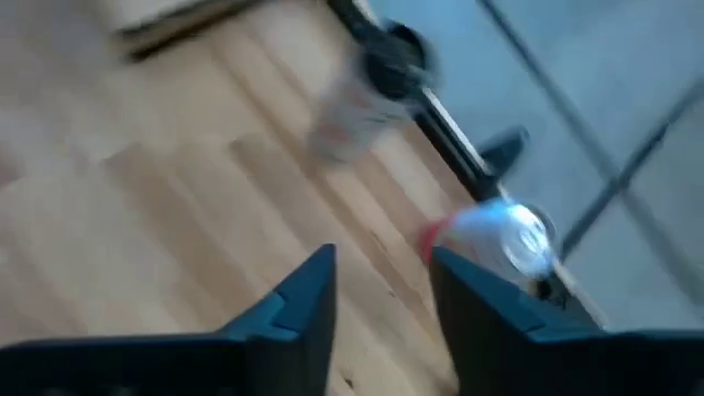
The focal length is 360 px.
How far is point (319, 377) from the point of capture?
0.253 feet

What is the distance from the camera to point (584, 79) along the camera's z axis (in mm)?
1732

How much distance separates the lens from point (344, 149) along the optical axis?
0.980 ft

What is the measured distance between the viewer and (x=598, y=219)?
5.221ft

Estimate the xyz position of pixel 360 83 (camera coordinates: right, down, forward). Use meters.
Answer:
(0.000, -0.069, 0.212)

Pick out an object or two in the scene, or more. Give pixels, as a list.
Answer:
- pink can [512,242]

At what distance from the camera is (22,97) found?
0.29 metres

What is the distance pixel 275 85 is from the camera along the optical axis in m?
0.36

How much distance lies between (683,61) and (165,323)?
278.6 centimetres

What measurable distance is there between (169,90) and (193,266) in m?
0.16

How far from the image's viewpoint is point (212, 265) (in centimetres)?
30.7

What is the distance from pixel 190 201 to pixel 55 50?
0.17 meters

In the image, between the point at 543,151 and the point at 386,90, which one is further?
the point at 543,151

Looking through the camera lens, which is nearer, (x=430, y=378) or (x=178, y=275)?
(x=178, y=275)

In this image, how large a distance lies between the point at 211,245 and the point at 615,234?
183.0cm

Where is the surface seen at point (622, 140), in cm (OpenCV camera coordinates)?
(129.4, -29.2, 174.7)

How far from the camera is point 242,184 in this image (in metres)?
0.33

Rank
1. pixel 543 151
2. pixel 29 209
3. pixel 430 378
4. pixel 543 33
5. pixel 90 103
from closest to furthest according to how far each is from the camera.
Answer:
1. pixel 29 209
2. pixel 90 103
3. pixel 430 378
4. pixel 543 151
5. pixel 543 33
